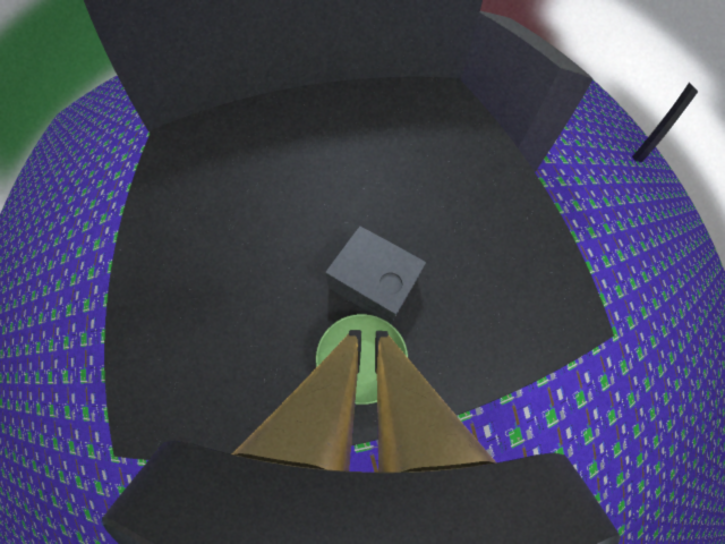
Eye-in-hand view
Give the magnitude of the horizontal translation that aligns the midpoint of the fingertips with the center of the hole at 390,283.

11.8 centimetres

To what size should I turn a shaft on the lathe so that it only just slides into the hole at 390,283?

3.1 centimetres

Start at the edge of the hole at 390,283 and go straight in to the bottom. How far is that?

0.4 centimetres

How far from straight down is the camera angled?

24°

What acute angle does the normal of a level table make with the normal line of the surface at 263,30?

90°

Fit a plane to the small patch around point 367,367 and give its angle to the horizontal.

0°

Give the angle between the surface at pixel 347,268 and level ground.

0°

